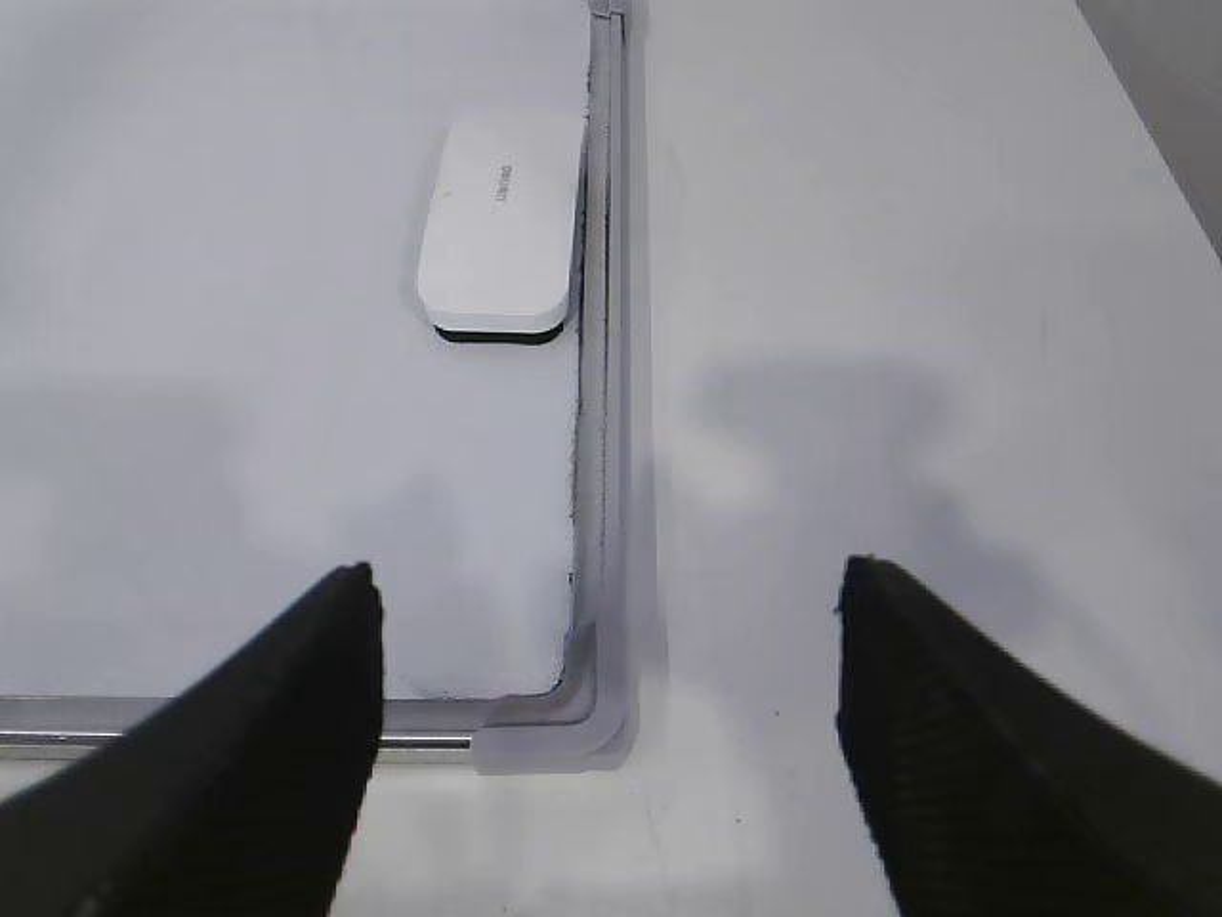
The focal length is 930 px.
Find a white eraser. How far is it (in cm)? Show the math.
Pixel: (493, 272)
Opposite edges: (428, 217), (575, 232)
Size in the image = √((575 − 428)² + (232 − 217)²) = 148 px
Real size ≈ 6.1 cm
Depth = focal length × real size / size in the image = 930 × 6.1 / 148 = 38.3 cm
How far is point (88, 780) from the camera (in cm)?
7.3
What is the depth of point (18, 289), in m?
0.404
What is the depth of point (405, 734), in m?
0.286
